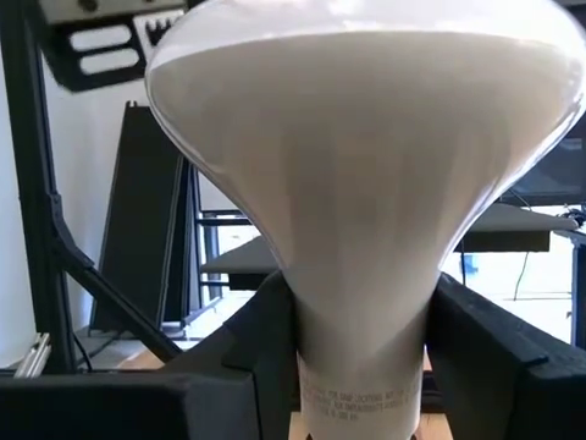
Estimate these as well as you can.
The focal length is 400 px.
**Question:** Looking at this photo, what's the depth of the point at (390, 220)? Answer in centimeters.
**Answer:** Maybe 7.3cm.

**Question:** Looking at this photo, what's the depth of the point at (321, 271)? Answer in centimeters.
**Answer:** Maybe 8.1cm.

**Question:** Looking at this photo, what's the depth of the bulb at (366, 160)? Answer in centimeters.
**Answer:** Maybe 6.8cm.

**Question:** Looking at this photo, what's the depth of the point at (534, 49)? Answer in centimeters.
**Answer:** Maybe 6.0cm.

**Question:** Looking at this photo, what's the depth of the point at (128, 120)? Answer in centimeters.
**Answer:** Maybe 289.1cm.

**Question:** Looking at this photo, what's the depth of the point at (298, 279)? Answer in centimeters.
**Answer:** Maybe 8.5cm.

